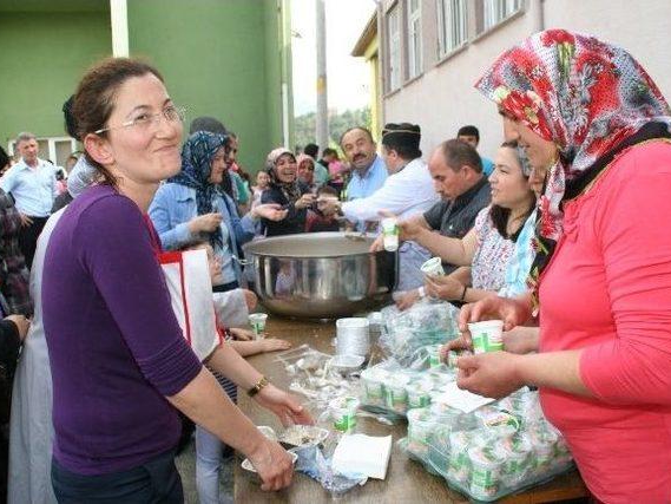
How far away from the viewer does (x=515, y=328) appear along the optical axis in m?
1.57

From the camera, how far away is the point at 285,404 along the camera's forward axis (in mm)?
1575

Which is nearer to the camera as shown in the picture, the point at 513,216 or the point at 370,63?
the point at 513,216

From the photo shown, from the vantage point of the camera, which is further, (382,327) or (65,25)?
(65,25)

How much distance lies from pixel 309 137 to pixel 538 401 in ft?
80.8

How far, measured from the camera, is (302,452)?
1.36 metres

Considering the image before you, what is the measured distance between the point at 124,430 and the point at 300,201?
3587mm

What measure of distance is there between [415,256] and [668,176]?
2386mm

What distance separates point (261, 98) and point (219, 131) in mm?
7804

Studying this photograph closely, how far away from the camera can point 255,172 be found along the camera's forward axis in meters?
11.5

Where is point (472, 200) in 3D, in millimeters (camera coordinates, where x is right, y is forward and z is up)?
(746, 3260, 283)

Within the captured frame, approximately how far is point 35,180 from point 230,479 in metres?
5.44

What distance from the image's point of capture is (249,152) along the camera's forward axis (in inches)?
454

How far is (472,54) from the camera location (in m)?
5.86

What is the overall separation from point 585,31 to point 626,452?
10.3 feet

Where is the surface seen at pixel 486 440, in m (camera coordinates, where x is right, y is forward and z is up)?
(0.31, 1.24, -0.39)

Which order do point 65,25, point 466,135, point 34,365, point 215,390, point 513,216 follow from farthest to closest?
point 65,25 > point 466,135 > point 513,216 > point 34,365 > point 215,390

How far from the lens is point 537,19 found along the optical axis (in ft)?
14.0

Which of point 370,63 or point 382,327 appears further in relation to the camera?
point 370,63

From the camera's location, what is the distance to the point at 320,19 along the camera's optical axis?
9052mm

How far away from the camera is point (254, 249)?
268cm

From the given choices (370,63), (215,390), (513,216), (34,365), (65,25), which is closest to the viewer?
(215,390)

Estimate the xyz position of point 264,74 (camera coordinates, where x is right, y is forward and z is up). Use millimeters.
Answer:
(-1356, 11390, 3388)
